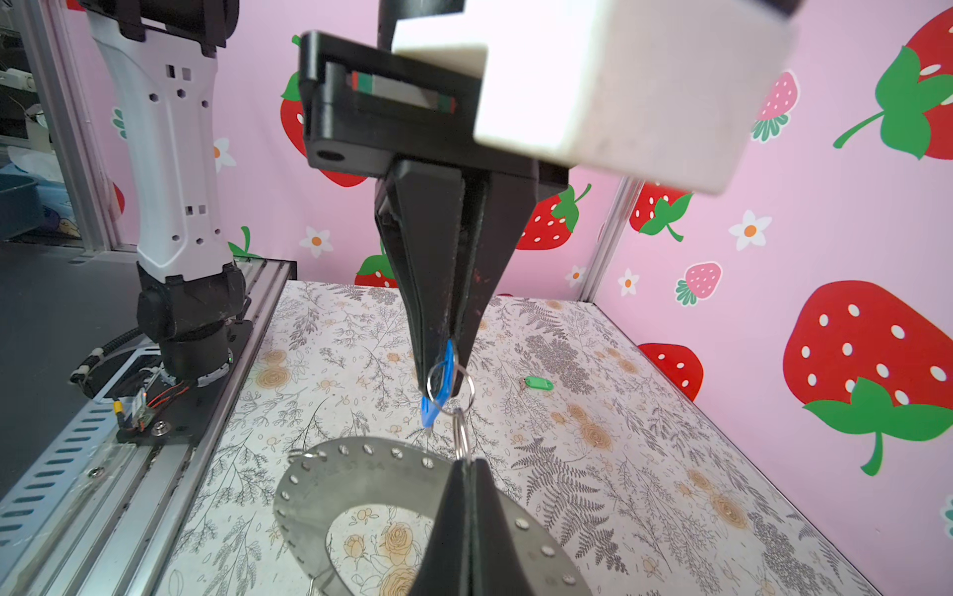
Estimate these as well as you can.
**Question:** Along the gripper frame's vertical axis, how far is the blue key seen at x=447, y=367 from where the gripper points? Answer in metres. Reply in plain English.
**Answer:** I'd say 0.009 meters up.

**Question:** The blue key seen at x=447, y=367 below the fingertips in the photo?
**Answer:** No.

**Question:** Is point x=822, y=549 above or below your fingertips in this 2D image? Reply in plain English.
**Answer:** In the 2D image, point x=822, y=549 is below the fingertips.

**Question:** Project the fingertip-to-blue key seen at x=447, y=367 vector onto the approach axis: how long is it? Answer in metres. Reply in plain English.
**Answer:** 0.036 meters.

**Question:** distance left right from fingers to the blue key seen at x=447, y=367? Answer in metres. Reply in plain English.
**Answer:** Best guess: 0.007 meters to the left.

